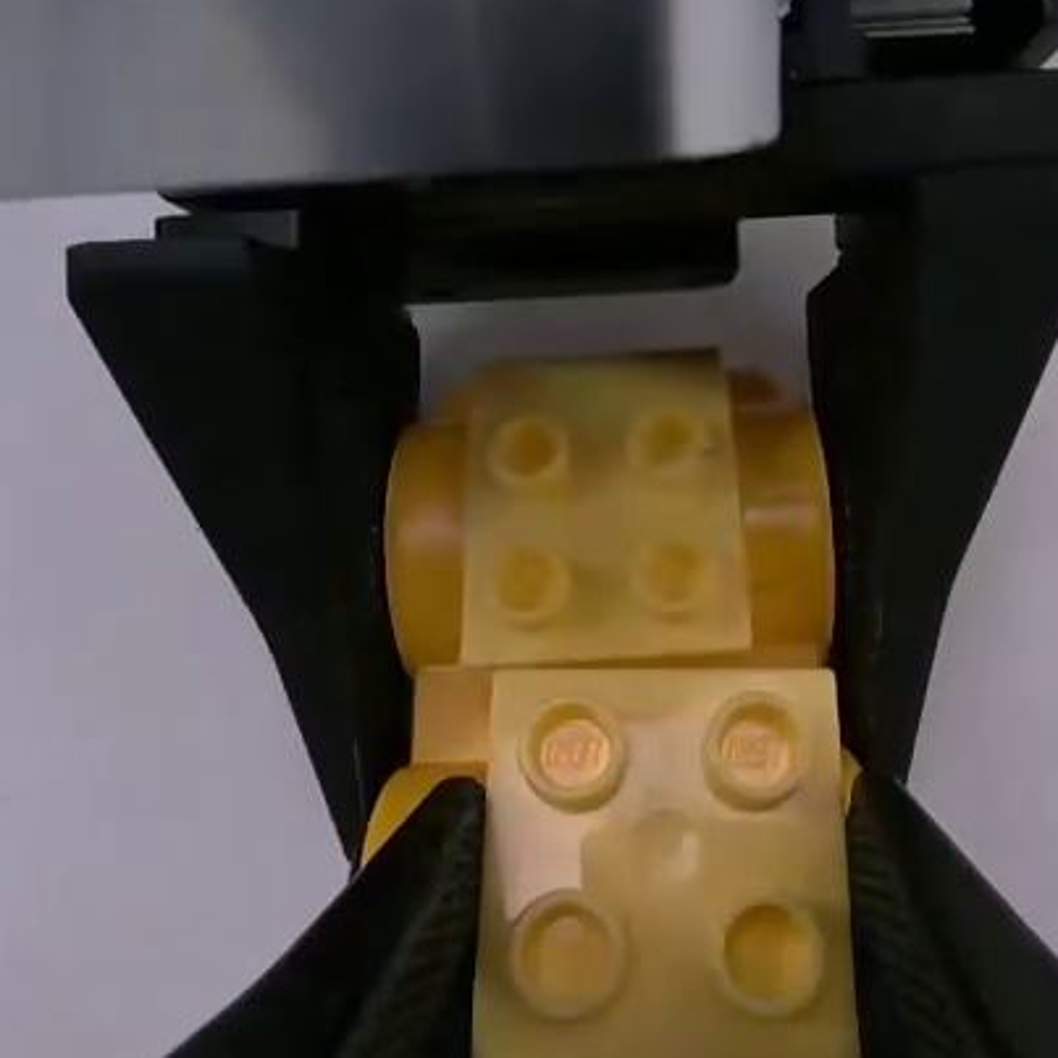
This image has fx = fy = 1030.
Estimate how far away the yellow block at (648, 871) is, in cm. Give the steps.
Actual span ≈ 3.0 cm
Endpoints: (486, 871), (844, 871)
Span in the image = 844 - 486 = 358 px
Distance from the camera = focal length * actual span / span in the image = 1030 * 3.0 / 358 = 8.6 cm
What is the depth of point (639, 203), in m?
0.11
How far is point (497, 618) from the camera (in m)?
0.11
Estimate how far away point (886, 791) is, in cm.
8.6
